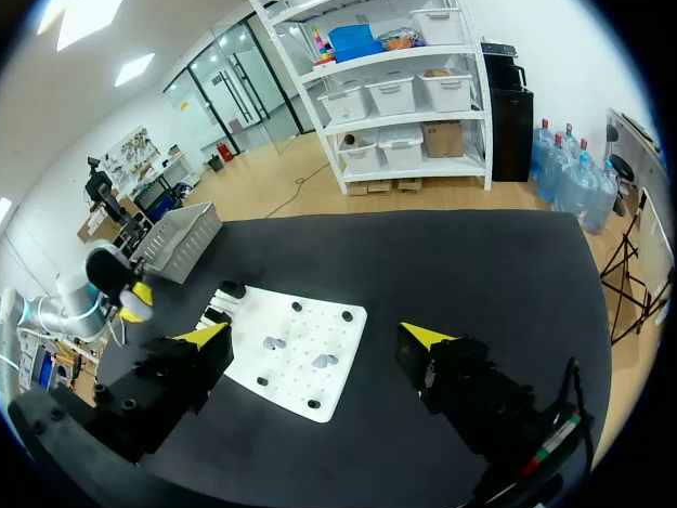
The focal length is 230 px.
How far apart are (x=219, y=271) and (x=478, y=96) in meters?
1.658

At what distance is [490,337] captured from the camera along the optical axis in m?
0.214

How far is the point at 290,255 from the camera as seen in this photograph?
0.419 metres

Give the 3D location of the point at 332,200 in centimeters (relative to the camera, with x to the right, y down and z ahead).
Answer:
(-5.2, -44.0, 186.8)

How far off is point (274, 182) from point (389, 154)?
1503mm

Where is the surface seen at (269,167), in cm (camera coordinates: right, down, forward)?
(-93.3, -118.2, 286.5)

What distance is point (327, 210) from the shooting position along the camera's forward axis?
70.69 inches

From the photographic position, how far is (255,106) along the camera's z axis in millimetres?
2717

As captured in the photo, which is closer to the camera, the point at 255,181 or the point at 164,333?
the point at 164,333

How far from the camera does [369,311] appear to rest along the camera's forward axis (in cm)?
29.5

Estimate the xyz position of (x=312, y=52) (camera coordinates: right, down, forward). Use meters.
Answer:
(-0.157, -1.459, 1.171)

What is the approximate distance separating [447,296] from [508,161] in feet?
5.231

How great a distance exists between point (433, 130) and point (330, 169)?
3.885 feet

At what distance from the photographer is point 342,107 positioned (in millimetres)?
1272

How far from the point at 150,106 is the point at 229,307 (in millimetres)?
5307

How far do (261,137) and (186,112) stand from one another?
1.974 metres

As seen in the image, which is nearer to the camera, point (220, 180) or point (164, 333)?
point (164, 333)

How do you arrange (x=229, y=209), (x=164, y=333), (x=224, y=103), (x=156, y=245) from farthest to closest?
(x=224, y=103) > (x=229, y=209) > (x=156, y=245) > (x=164, y=333)

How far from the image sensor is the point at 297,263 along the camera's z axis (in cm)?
39.8

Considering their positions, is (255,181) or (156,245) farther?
(255,181)

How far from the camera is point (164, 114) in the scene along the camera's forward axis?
3057 mm

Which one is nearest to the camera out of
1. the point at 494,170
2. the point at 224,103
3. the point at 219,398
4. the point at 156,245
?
the point at 219,398

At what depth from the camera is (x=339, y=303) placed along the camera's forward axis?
0.312 meters
